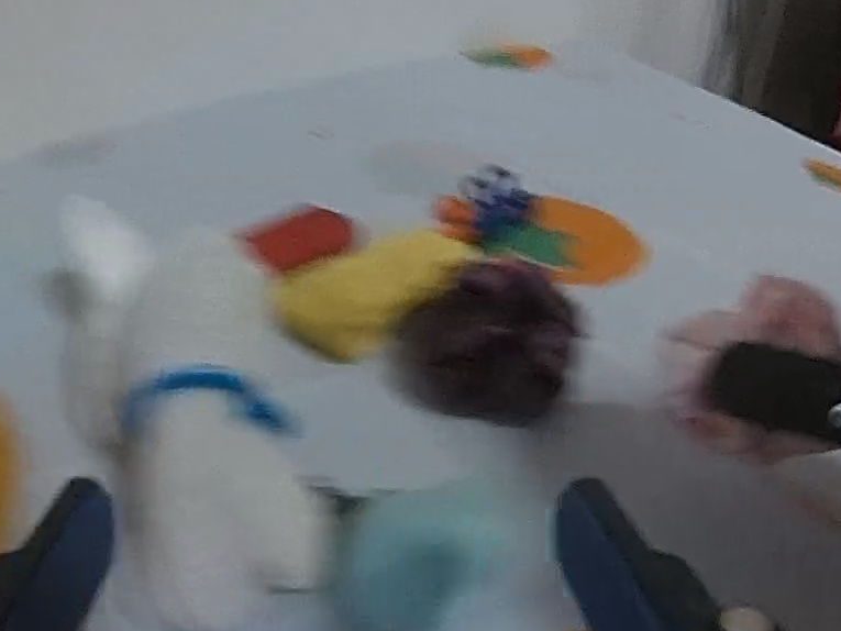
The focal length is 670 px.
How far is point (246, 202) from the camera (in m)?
0.344
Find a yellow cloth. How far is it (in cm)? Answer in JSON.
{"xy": [342, 306], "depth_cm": 23.8}
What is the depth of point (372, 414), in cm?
21.8
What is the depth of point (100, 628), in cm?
15.4
